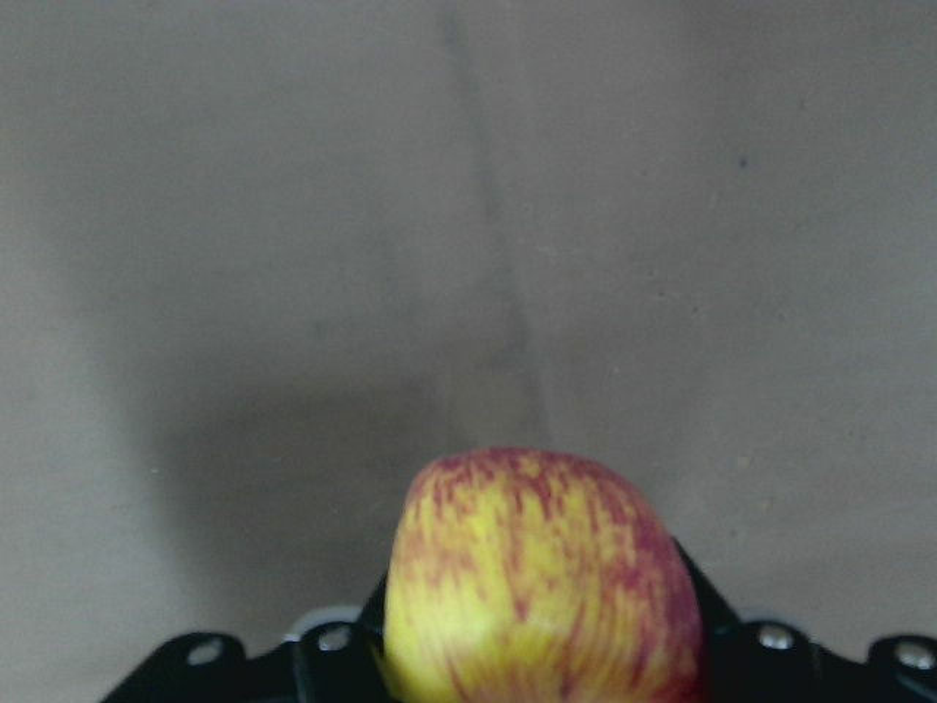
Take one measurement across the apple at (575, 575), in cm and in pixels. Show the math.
True span ≈ 5.3 cm
Edges: (388, 575), (687, 575)
Span in pixels = 687 − 388 = 299 px
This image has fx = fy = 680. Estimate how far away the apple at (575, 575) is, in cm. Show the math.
Depth = focal length × true span / span in pixels = 680 × 5.3 / 299 = 12.1 cm
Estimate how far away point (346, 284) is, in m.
0.173
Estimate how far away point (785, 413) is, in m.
0.181
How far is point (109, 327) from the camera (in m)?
0.176
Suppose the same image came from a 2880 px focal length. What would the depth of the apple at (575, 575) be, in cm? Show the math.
Depth = focal length × true span / span in pixels = 2880 × 5.3 / 299 = 51.1 cm
